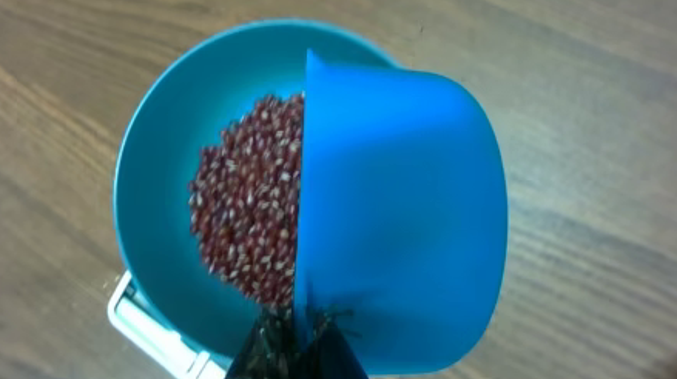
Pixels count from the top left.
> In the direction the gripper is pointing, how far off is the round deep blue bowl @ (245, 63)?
Approx. 8.0 in.
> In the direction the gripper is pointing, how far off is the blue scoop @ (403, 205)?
Approx. 0.8 in.
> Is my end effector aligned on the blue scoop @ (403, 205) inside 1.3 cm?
no
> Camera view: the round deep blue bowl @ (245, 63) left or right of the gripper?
The answer is left.
